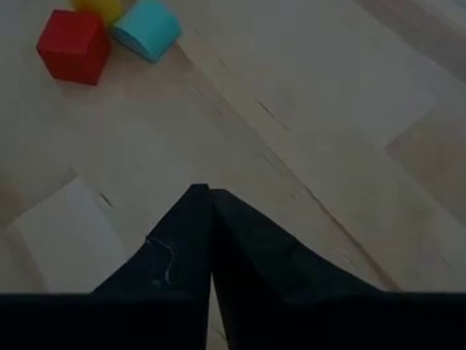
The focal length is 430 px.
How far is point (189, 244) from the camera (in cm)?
7.3
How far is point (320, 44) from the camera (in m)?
0.27
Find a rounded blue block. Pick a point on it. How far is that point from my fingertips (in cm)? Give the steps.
Where the fingertips would meet: pixel (214, 204), depth ≈ 10.9 cm
Rounded blue block: pixel (148, 31), depth ≈ 25.9 cm
Ahead = object depth − fingertip depth = 25.9 − 10.9 = 15.0 cm
Right of the fingertips ≈ -2.5 cm
Down from the fingertips ≈ -7.8 cm
Total distance = √(ahead² + right² + down²) = √(15.0² + (-2.5)² + (-7.8)²) = 17.1 cm
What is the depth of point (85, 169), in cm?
23.9
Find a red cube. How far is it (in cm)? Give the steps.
Position in the image: (75, 47)
Edges: (39, 40), (108, 51)
Size in pixels = √((108 − 39)² + (51 − 40)²) = 70 px
True size ≈ 4.0 cm
Distance from the camera = focal length × true size ÷ size in pixels = 430 × 4.0 ÷ 70 = 24.6 cm
